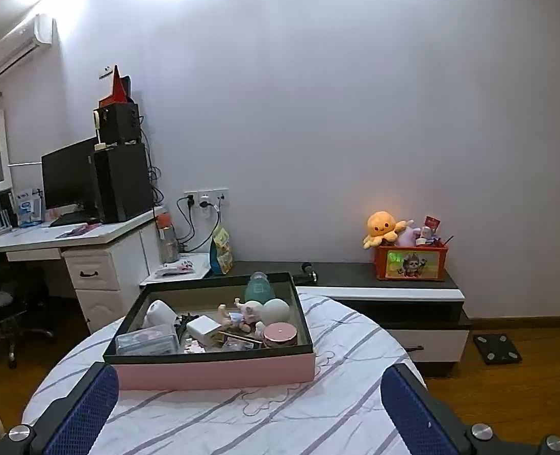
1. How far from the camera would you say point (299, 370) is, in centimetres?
36.8 centimetres.
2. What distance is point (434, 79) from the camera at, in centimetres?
128.1 centimetres.
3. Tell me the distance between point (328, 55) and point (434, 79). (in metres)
0.520 metres.
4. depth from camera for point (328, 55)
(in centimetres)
134.3 centimetres.
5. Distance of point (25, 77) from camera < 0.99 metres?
Nope.
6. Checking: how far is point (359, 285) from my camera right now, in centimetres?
131.1 centimetres.
